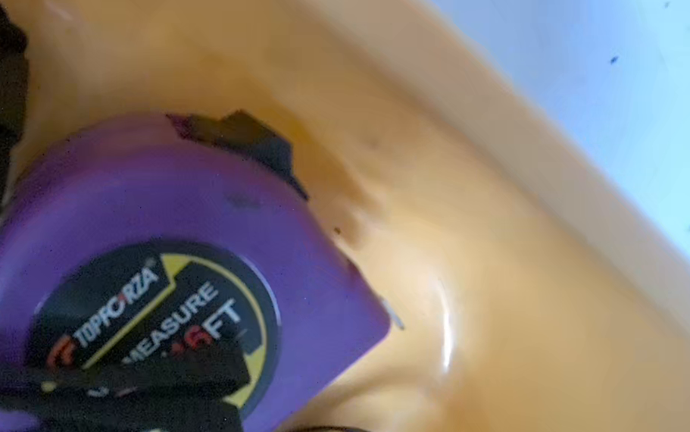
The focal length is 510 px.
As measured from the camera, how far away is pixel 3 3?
0.271 ft

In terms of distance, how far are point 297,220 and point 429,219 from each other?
5.4cm

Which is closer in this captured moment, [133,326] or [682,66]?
[133,326]

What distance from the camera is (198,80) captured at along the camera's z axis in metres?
0.103

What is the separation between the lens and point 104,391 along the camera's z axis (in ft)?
0.238

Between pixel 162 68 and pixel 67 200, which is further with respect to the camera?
pixel 162 68

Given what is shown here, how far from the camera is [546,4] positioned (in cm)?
13.2

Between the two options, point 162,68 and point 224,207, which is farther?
point 162,68

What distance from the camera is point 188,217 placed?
75 millimetres

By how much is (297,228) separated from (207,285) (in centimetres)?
1.7

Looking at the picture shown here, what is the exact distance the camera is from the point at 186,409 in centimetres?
7.6

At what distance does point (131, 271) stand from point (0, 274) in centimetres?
2.0

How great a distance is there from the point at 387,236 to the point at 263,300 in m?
0.054

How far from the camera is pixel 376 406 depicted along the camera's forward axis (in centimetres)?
15.2

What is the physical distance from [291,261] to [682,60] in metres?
0.112

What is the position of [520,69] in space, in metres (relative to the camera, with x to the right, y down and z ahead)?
(0.035, -0.029, 0.135)

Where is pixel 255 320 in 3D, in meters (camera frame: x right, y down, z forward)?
(-0.015, 0.016, 0.085)

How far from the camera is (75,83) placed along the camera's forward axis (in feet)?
0.301

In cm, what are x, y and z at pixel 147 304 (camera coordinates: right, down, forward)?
(-3.1, 1.3, 7.6)

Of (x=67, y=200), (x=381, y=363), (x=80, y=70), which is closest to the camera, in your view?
(x=67, y=200)

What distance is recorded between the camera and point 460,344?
0.154 meters

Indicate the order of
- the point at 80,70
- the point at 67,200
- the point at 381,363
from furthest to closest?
the point at 381,363 → the point at 80,70 → the point at 67,200

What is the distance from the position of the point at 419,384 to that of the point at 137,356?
0.323 ft
